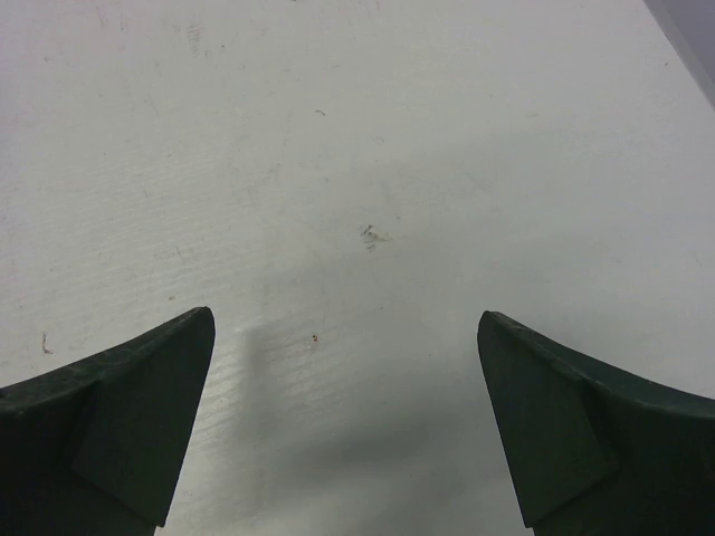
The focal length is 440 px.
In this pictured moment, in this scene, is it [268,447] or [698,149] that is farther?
[698,149]

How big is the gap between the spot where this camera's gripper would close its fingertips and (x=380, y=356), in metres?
0.039

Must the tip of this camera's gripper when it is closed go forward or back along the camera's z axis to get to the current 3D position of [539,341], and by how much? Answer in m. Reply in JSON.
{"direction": "back", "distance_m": 0.035}

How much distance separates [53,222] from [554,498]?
217 mm

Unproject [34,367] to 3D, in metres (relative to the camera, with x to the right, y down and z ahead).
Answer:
(-0.131, 0.041, 0.177)

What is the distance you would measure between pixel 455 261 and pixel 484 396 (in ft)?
0.188

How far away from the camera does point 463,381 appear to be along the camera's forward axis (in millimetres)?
178

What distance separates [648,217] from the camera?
7.86 inches

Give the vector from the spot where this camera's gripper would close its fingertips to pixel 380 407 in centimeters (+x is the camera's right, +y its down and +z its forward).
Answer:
(1.3, 3.7, 2.6)

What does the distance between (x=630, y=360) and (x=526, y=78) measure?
0.142 m

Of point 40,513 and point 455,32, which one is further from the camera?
point 455,32

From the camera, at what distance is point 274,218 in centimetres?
19.7

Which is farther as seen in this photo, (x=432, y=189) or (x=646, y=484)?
(x=432, y=189)

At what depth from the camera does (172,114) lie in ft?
0.696

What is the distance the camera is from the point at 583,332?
0.605 feet

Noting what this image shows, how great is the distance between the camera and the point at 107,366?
0.303 feet

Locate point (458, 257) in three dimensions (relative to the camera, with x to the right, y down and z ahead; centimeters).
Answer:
(4.5, -0.4, 19.3)

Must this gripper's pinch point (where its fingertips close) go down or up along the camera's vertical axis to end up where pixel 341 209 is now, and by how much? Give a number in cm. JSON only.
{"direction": "up", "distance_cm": 4.4}

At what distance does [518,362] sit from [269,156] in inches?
5.69

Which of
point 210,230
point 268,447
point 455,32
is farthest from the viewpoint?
point 455,32

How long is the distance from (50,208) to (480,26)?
0.230 metres

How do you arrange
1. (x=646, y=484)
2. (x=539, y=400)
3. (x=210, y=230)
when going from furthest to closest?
(x=210, y=230), (x=539, y=400), (x=646, y=484)

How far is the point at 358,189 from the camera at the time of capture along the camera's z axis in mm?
202

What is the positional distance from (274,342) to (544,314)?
0.376ft

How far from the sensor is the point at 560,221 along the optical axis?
0.198 metres

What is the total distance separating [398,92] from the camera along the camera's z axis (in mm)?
217

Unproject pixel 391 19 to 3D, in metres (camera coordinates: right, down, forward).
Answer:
(0.019, -0.130, 0.230)
